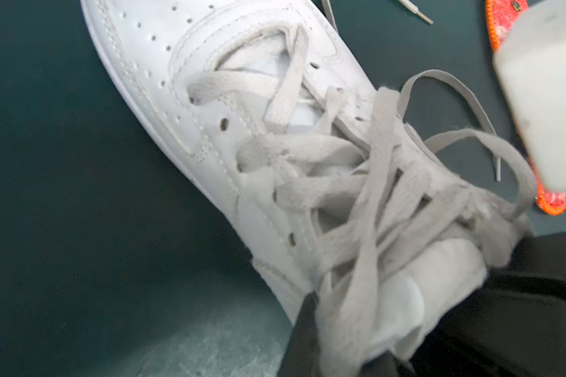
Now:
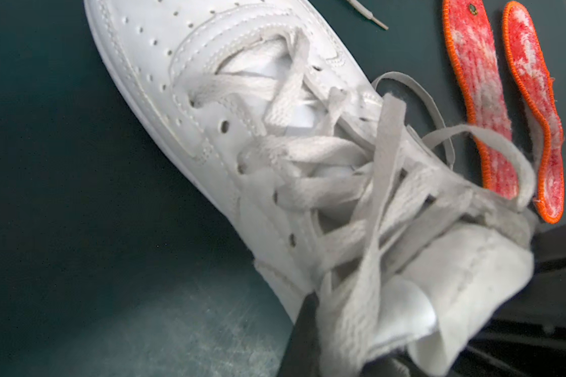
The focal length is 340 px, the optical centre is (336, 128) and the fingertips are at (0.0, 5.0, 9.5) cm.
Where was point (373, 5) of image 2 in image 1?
[418, 0]
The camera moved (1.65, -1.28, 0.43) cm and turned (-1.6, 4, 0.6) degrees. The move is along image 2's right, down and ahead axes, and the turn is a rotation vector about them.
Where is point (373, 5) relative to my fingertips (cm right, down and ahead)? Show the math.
Same point in image 1: (418, 0)
Lens distortion: small
With the camera's turn undone = (418, 0) rotated by (1.6, -4, -0.6) degrees = (393, -10)
Shift in x = 393 - 373 = 20 px
Pixels from centre = 393 - 336 = 57 px
Depth = (focal length × move right - pixels from centre × move ahead) / shift = (340 × 1.65 - 57 × 0.43) / 20 = (561 - 24.51) / 20 = 536.49 / 20 = 26.8 cm
Right of the camera ≈ 2.9 cm
Down from the camera ≈ -9.1 cm
Offset = (right, down, depth) - fingertips = (2.9, -9.1, 26.8) - (0.0, 5.0, 9.5) = (2.9, -14.1, 17.3) cm
Is that point where the fingertips would close? no
